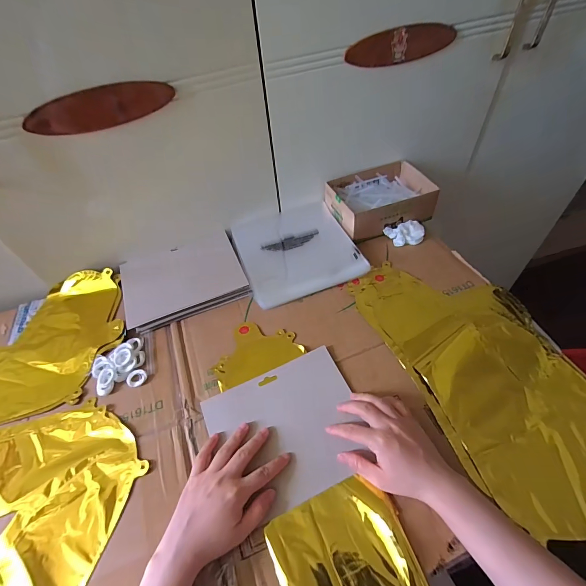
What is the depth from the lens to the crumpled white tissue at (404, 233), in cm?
62.2
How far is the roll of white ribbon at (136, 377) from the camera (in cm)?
47.9
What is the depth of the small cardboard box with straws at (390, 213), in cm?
65.9
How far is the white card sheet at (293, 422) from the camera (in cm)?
42.6
